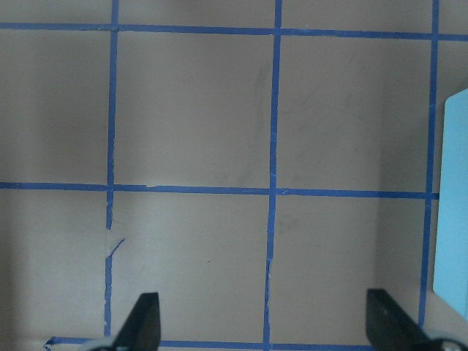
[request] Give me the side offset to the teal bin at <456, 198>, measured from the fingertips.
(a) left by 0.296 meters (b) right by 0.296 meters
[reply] b
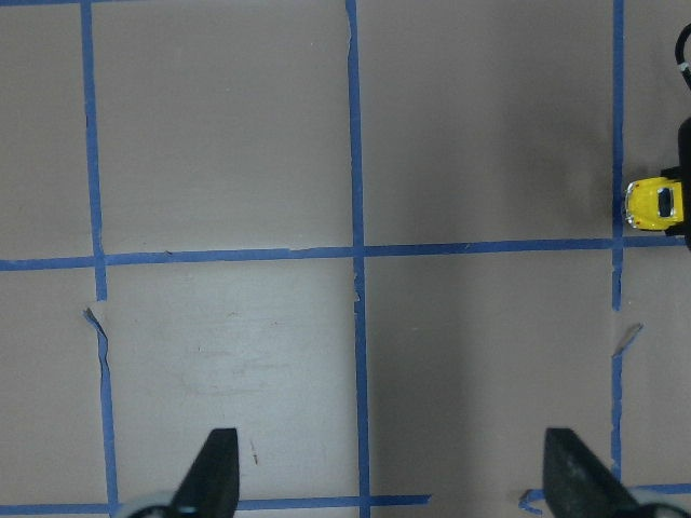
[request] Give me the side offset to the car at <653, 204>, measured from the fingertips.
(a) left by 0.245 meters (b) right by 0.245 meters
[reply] b
